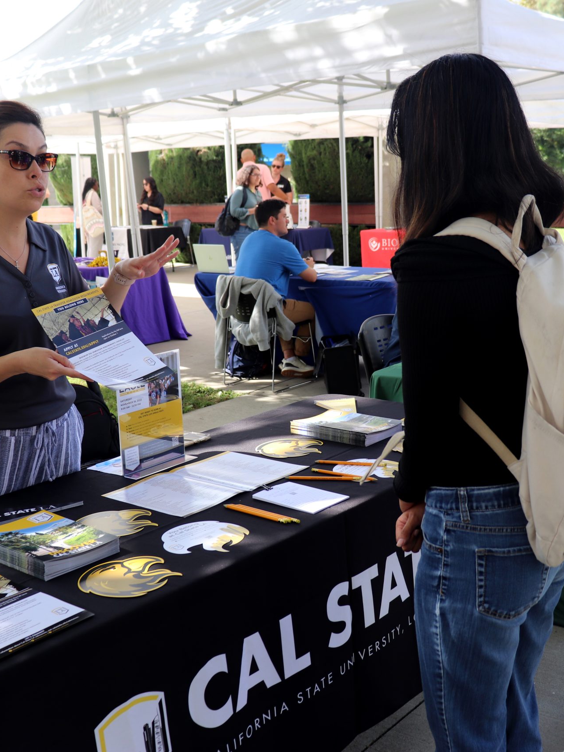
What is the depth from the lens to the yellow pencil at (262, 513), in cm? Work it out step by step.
Opposite edges: (225, 504), (298, 523)
Physical size across the view ≈ 18.0 cm
Size in pixels = √((298 - 225)² + (523 - 504)²) = 75 px
Focal length ≈ 800 px
Depth = focal length · physical size / size in pixels = 800 · 18.0 / 75 = 192.0 cm
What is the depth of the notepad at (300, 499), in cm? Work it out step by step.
Opposite edges: (253, 494), (348, 497)
Physical size across the view ≈ 24.1 cm
Size in pixels = √((348 - 253)² + (497 - 494)²) = 95 px
Depth = focal length · physical size / size in pixels = 800 · 24.1 / 95 = 202.9 cm
